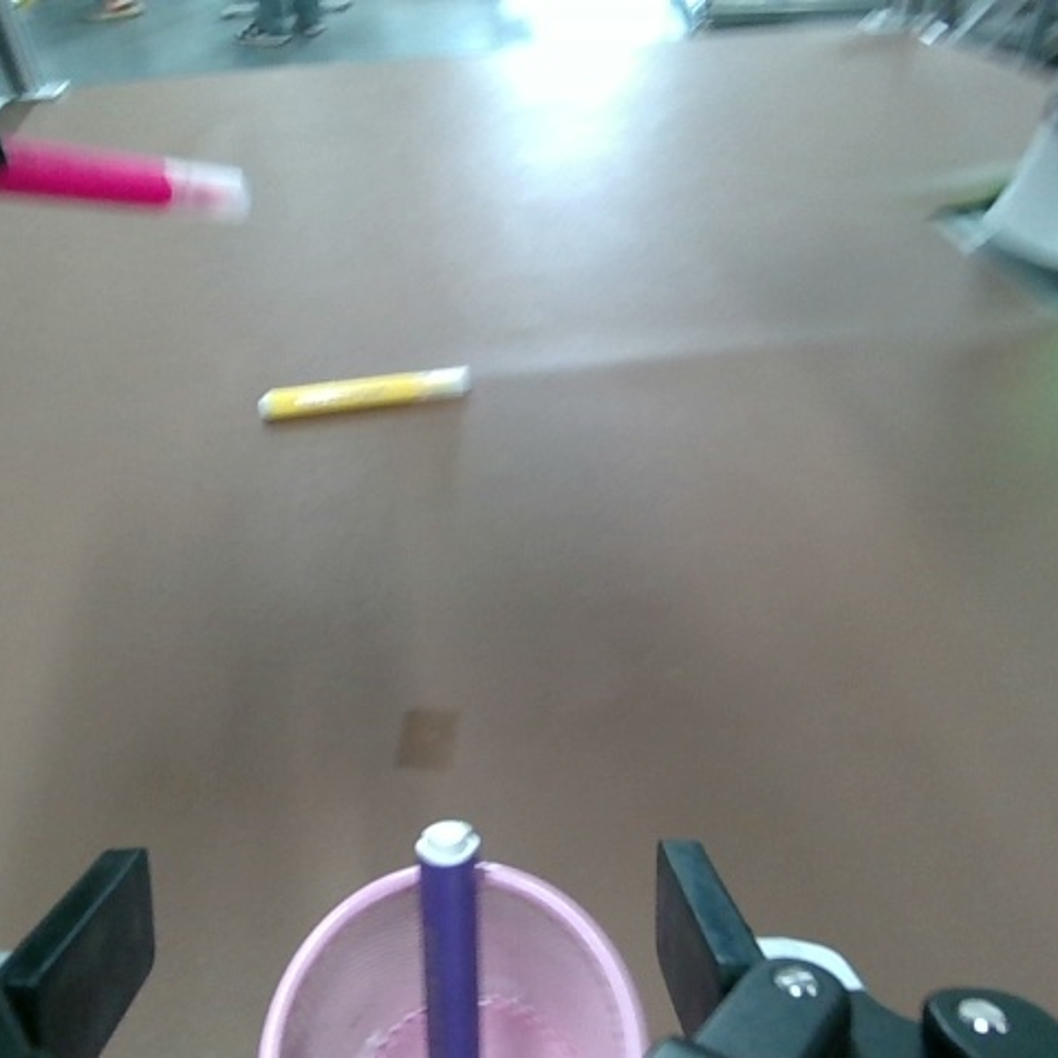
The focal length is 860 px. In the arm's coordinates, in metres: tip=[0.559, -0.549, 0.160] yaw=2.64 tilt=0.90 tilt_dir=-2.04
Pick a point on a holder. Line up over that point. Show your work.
Holder: at (344, 1006)
Going straight down, the gripper lands at: (416, 902)
Error right in the picture ≈ -0.026 m
Error up in the picture ≈ 0.002 m
Picture right, in the arm's axes = (cos(yaw), sin(yaw)) = (cos(2.64), sin(2.64)) = (-0.877, 0.481)
Picture up, in the arm's axes = (-sin(yaw), cos(yaw)) = (-0.481, -0.877)
Move = error right * picture right + error up * picture up = -0.026 * (-0.877, 0.481) + 0.002 * (-0.481, -0.877) = (0.022, -0.014) m
Goal = tip + move = (0.559, -0.549) + (0.022, -0.014) = (0.581, -0.563) m
Distance to move = sqrt(0.022^2 + (-0.014)^2) = 0.026 m
Lined up to begin with (within 0.02 m)? 0.026 >= 0.02, so no
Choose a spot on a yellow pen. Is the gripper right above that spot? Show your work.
Yellow pen: at (366, 395)
Going straight down, the gripper lands at: (416, 902)
Error right in the picture ≈ -0.057 m
Error up in the picture ≈ 0.394 m
Picture right, in the arm's axes = (cos(yaw), sin(yaw)) = (cos(2.64), sin(2.64)) = (-0.877, 0.481)
Picture up, in the arm's axes = (-sin(yaw), cos(yaw)) = (-0.481, -0.877)
Move = error right * picture right + error up * picture up = -0.057 * (-0.877, 0.481) + 0.394 * (-0.481, -0.877) = (-0.140, -0.373) m
Goal = tip + move = (0.559, -0.549) + (-0.140, -0.373) = (0.419, -0.922) m
Distance to move = sqrt((-0.140)^2 + (-0.373)^2) = 0.398 m
Lined up (within 0.02 m)? 0.398 >= 0.02, so no
